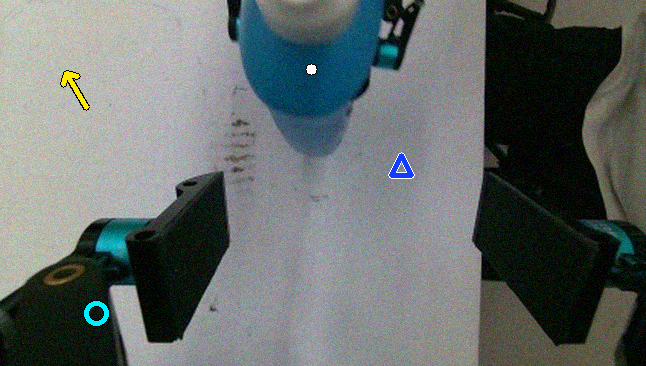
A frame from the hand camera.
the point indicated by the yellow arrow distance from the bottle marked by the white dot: 32.9 cm
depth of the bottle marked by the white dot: 11.2 cm
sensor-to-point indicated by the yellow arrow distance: 32.0 cm
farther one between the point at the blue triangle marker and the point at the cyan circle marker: the point at the blue triangle marker
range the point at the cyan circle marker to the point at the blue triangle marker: 29.0 cm
